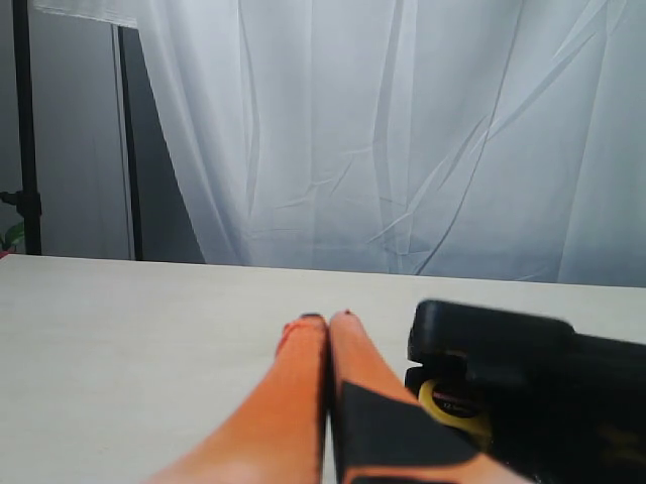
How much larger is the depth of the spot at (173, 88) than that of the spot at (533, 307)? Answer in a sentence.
It's 3.9 inches deeper.

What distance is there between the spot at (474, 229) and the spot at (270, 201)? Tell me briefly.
Estimated: 12.0 inches.

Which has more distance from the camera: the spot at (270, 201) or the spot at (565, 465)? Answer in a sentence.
The spot at (270, 201) lies farther out.

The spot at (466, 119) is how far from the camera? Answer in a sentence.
The camera is 26.7 inches from the spot at (466, 119).

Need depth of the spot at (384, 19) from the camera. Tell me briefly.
Approximately 25.3 inches.

